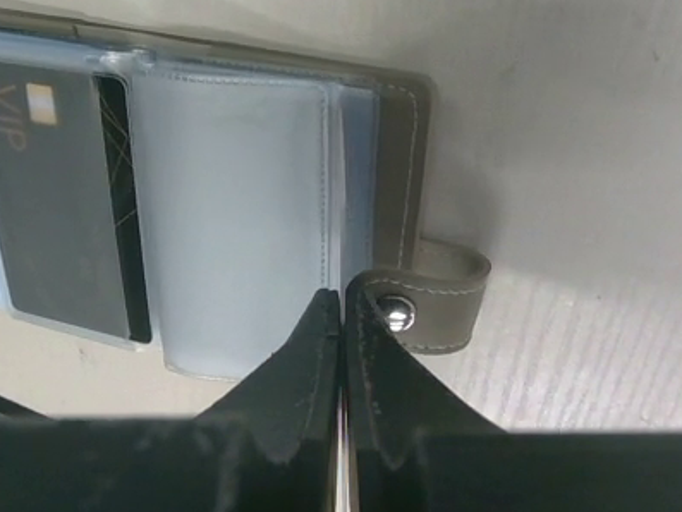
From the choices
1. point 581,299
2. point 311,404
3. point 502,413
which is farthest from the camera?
point 502,413

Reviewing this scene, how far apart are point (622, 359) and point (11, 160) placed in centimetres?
17.4

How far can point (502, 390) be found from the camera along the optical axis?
0.181 m

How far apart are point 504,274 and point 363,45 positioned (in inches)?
2.54

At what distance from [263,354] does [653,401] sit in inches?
4.14

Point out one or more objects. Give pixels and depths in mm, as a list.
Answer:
- dark credit card (57, 189): 193 mm

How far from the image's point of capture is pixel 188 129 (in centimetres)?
16.9

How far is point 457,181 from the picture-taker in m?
0.159

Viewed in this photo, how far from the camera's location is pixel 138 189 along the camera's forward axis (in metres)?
0.185

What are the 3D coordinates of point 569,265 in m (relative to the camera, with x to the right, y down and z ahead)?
(0.054, 0.002, 0.156)

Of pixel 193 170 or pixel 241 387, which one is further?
pixel 193 170

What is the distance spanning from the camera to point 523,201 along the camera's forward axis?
0.154 metres

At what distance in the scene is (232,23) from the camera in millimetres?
164

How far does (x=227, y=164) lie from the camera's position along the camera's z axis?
0.170 meters

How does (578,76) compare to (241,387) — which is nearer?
(241,387)

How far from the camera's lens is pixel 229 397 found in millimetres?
89

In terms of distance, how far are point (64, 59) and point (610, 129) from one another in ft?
0.443

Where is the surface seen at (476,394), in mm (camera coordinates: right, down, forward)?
(37, 38, 185)
